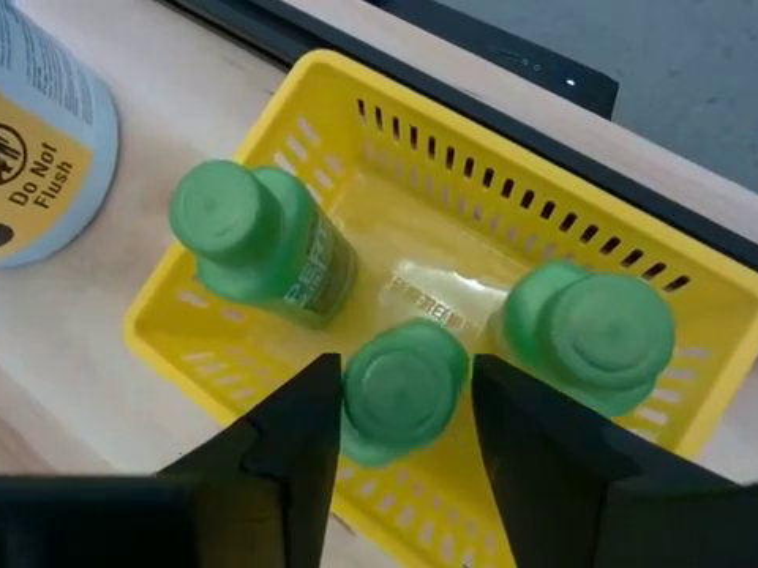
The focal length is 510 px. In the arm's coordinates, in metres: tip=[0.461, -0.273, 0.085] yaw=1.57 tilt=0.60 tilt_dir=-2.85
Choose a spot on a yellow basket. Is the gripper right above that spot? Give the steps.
Yellow basket: at (326, 109)
Spot straight below the gripper: (407, 373)
Offset right in the image ≈ -0.031 m
Offset up in the image ≈ 0.093 m
Image right, in the arm's axes = (cos(yaw), sin(yaw)) = (cos(1.57), sin(1.57)) = (0.001, 1.000)
Image up, in the arm's axes = (-sin(yaw), cos(yaw)) = (-1.000, 0.001)
Move = offset right · image right + offset up · image up = -0.031 · (0.001, 1.000) + 0.093 · (-1.000, 0.001) = (-0.093, -0.031) m
Goal = tip + move = (0.461, -0.273) + (-0.093, -0.031) = (0.368, -0.304) m
Length of the move = √((-0.093)² + (-0.031)²) = 0.098 m
Lined up (within 0.02 m)? 0.098 ≥ 0.02, so no
